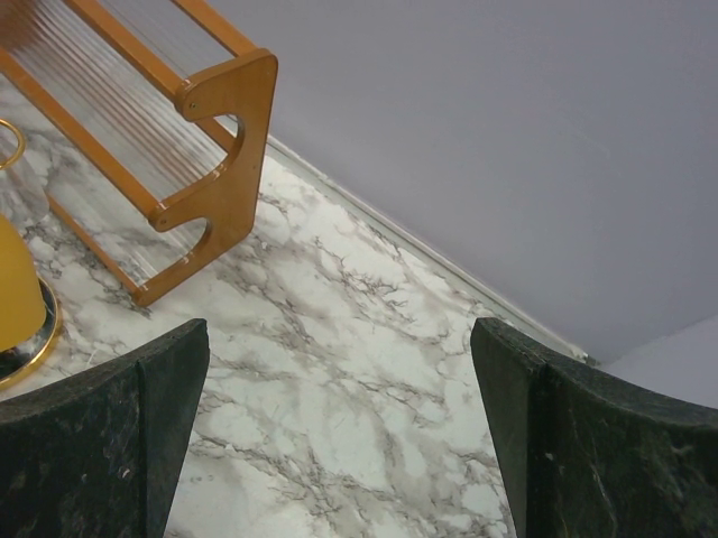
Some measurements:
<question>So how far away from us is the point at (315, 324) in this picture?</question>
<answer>Maybe 61.6 cm.</answer>
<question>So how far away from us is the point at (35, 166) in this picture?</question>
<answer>Maybe 60.7 cm.</answer>
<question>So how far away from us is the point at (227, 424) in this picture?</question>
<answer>Maybe 52.1 cm.</answer>
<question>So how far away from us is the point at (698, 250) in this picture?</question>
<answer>Maybe 52.5 cm.</answer>
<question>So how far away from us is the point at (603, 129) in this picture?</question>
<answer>Maybe 48.5 cm.</answer>
